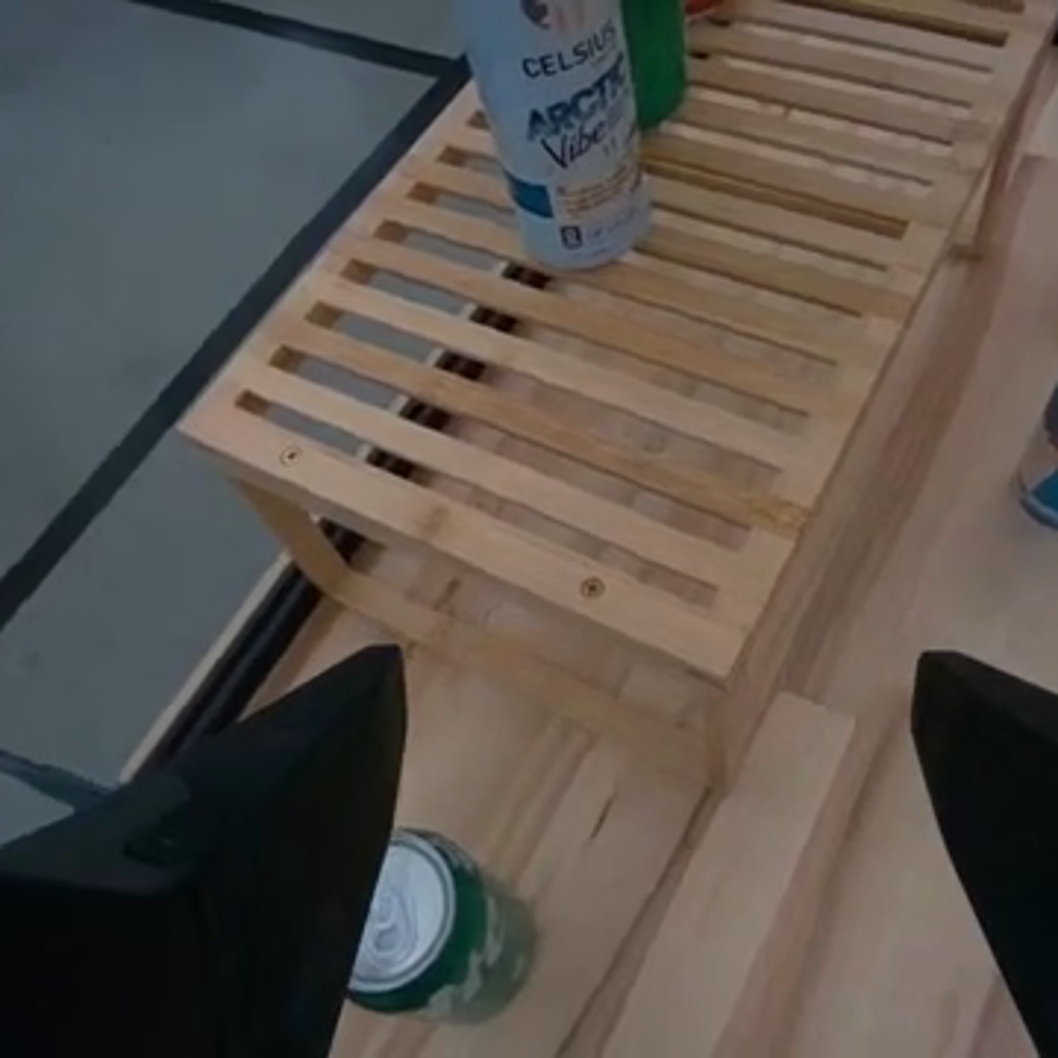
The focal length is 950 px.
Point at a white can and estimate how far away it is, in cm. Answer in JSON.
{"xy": [548, 57], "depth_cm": 31.4}
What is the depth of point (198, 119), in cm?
224.9
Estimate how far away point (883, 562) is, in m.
0.51
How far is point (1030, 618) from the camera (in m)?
0.49
